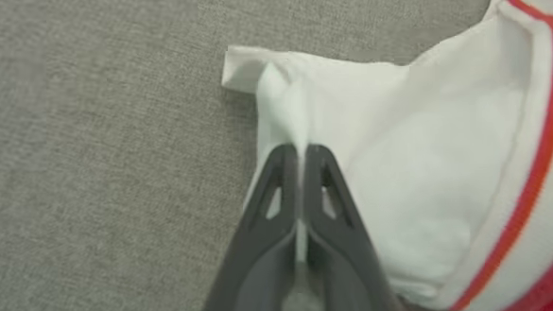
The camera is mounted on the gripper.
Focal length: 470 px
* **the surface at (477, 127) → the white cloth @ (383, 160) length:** 0.9 inches.
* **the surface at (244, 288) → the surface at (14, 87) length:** 5.0 inches.
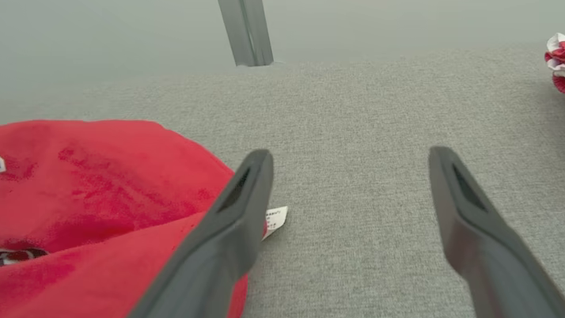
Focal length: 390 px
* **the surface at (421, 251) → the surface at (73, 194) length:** 7.6 inches.
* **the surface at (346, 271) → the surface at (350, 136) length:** 4.6 inches.
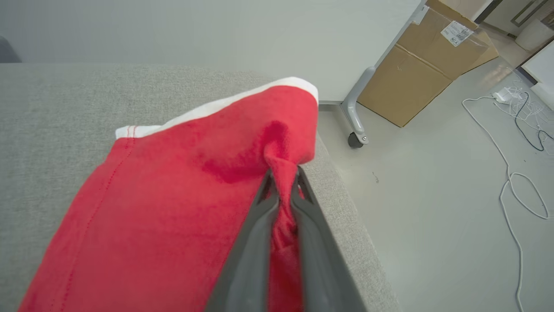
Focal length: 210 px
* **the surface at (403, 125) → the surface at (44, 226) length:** 38.1 inches.
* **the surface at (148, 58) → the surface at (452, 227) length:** 35.9 inches.
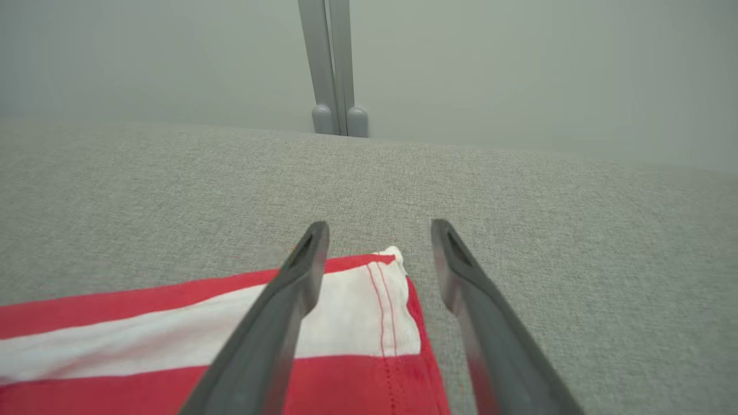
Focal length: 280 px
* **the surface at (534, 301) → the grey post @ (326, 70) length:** 18.3 inches.
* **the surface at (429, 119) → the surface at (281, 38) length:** 11.1 inches.
